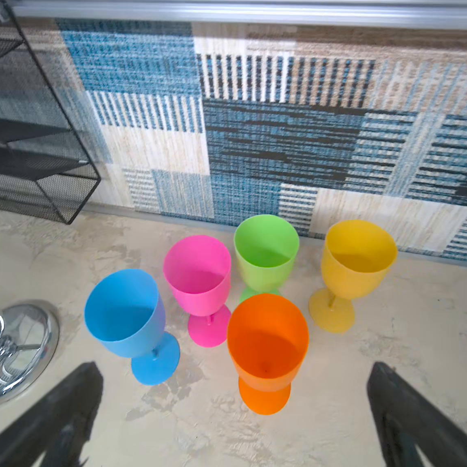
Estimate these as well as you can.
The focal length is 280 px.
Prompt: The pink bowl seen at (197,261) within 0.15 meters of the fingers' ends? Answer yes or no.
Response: No.

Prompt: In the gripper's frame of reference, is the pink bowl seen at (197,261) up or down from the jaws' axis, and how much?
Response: 0.125 meters down.

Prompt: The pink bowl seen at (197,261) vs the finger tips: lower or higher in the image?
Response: Higher.

